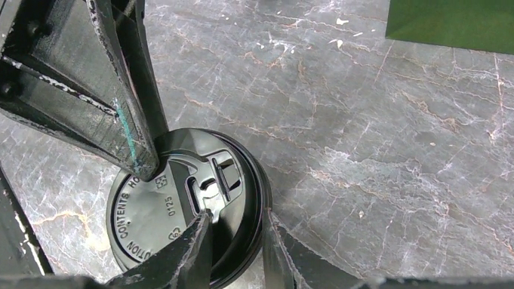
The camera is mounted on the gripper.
Query: Straight-line distance, gripper fingertips to the lid @ (150, 219)?
Result: Approx. 51 mm
